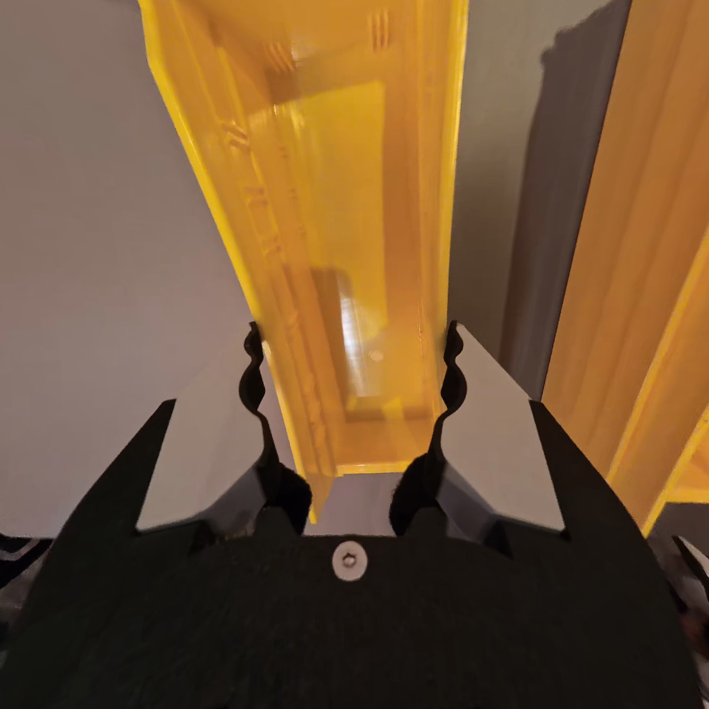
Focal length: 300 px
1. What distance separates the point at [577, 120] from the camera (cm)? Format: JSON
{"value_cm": 17.1}
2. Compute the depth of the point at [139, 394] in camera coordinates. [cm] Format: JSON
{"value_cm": 30.3}
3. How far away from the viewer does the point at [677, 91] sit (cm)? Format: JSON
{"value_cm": 11.5}
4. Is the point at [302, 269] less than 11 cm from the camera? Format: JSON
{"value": false}
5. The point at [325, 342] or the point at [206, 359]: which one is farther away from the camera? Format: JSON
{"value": "point at [206, 359]"}
